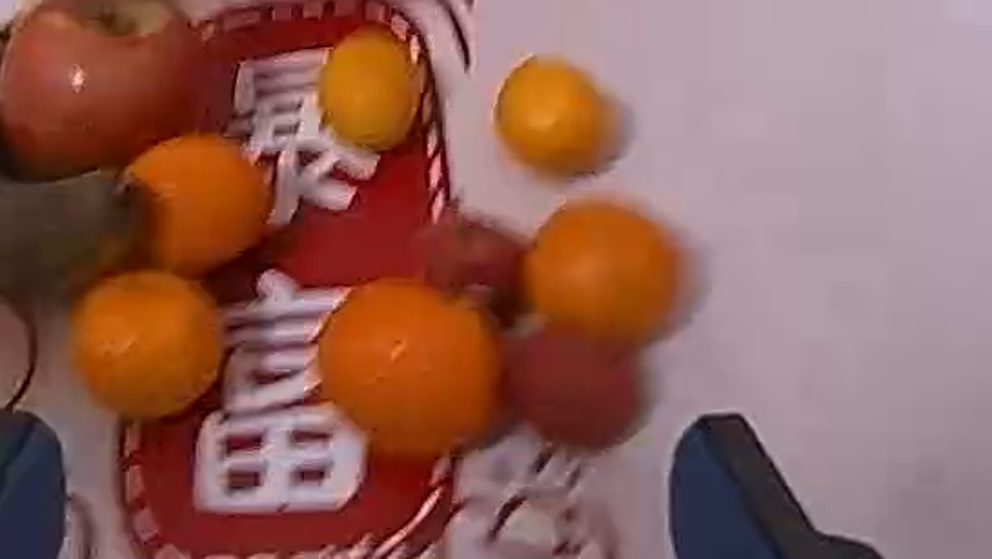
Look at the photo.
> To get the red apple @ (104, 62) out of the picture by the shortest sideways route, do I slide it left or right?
left
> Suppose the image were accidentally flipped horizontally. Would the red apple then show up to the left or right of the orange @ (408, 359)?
right
